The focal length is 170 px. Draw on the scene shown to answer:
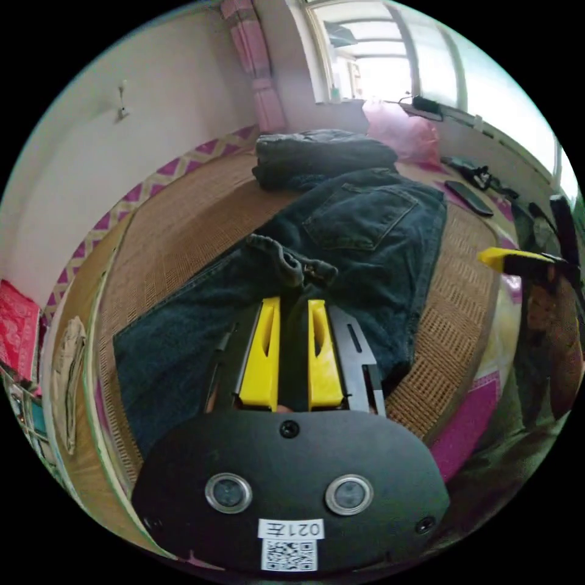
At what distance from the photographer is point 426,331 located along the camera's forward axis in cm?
16.4

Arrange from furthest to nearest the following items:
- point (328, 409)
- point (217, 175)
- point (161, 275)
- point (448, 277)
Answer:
point (217, 175) > point (161, 275) > point (448, 277) > point (328, 409)

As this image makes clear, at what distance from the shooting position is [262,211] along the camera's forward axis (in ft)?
1.237

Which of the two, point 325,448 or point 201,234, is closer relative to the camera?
point 325,448

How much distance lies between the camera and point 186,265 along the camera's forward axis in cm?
32.8

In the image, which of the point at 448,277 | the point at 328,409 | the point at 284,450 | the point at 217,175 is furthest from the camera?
the point at 217,175

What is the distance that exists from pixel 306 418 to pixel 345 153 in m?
0.526

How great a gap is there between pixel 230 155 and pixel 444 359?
5.645 feet

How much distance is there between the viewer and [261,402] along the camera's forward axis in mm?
61

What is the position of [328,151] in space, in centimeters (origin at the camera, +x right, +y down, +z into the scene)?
(8.2, -37.4, 34.3)

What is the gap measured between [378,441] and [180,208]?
850mm

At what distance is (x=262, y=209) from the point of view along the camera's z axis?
15.18 inches

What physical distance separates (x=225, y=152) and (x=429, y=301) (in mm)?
1974

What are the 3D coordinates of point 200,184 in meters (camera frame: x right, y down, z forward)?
(-0.517, -0.611, 0.725)

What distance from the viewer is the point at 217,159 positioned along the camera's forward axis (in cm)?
113.8

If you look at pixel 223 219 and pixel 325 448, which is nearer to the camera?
pixel 325 448

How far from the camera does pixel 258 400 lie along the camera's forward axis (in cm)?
6.2

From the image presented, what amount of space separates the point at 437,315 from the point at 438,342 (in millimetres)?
36

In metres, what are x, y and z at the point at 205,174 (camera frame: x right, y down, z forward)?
(-0.590, -0.798, 0.856)

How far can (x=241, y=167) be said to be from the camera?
72.4cm

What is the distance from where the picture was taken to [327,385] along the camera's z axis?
2.66 inches

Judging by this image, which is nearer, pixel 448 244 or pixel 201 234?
pixel 448 244
